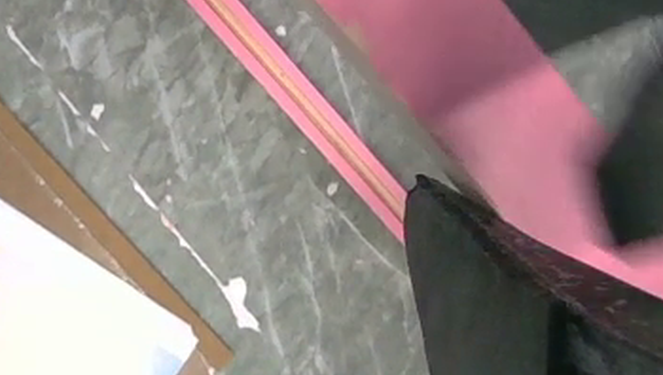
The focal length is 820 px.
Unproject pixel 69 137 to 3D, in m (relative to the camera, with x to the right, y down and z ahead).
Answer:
(-0.135, -0.026, 0.408)

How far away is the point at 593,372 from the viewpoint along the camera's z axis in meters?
0.08

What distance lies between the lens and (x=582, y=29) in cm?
15.6

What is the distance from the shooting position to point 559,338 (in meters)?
0.09

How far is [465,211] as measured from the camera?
12.7 centimetres

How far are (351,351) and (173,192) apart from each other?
0.14 metres

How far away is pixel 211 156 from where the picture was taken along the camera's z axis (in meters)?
0.44

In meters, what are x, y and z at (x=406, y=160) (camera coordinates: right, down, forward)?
(0.042, -0.018, 0.498)

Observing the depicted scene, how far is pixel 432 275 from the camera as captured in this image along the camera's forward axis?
0.14 metres

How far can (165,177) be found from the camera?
17.03 inches

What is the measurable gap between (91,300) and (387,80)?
0.33 m

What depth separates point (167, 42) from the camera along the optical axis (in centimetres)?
42.5

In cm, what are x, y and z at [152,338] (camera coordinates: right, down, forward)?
(-9.6, 7.9, 43.4)

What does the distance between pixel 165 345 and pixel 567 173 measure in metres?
0.34

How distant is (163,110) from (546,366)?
0.36m

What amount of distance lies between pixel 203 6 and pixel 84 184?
114mm

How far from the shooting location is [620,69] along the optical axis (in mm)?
532

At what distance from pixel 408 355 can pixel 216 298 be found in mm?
128
